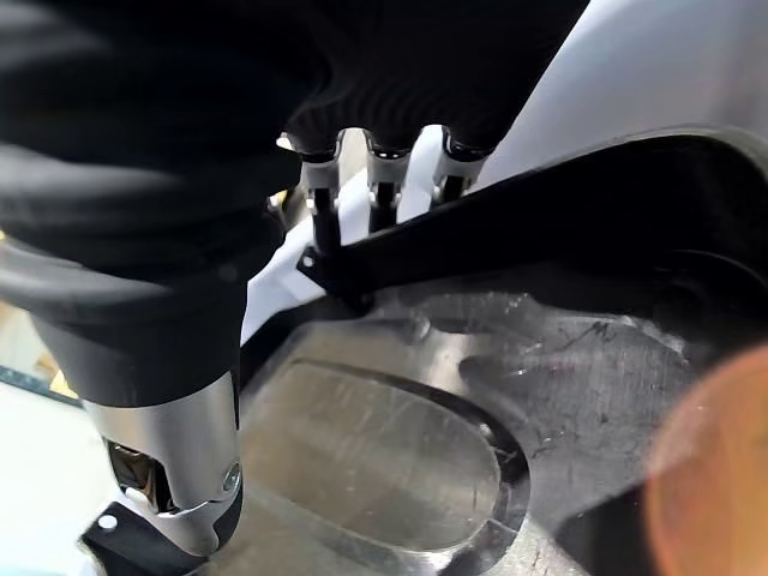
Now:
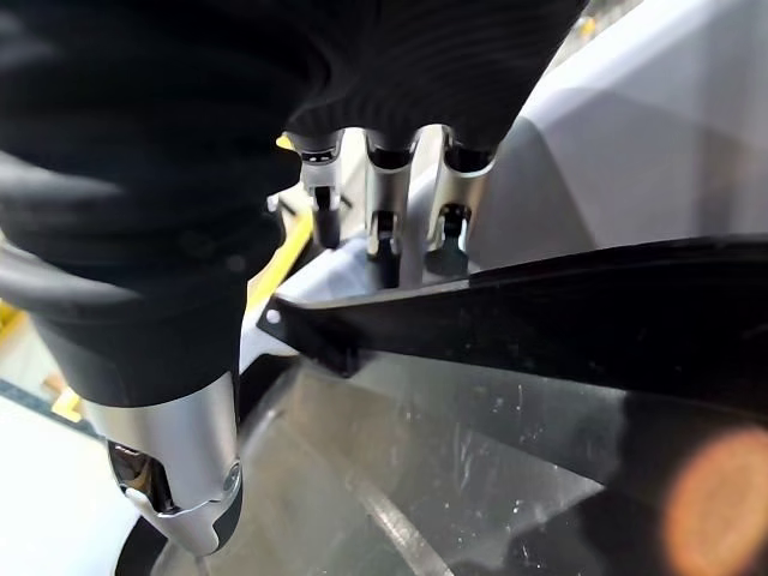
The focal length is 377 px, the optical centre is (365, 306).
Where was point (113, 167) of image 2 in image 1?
on the gripper
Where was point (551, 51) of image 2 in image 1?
on the gripper
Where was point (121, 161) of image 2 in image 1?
on the gripper
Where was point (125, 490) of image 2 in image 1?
on the gripper
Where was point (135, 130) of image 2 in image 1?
on the gripper
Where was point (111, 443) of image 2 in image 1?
on the gripper
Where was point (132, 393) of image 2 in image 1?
on the gripper
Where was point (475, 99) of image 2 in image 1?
on the gripper
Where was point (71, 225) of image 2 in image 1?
on the gripper
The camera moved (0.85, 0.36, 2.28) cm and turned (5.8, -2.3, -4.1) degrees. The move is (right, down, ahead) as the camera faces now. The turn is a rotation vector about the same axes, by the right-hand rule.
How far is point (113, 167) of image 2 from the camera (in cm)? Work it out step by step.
Same point in image 1: it moves with the camera, so can't triangulate
Estimated depth ≈ 4.4 cm
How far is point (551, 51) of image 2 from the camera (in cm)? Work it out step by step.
Same point in image 1: it moves with the camera, so can't triangulate
Estimated depth ≈ 7.2 cm
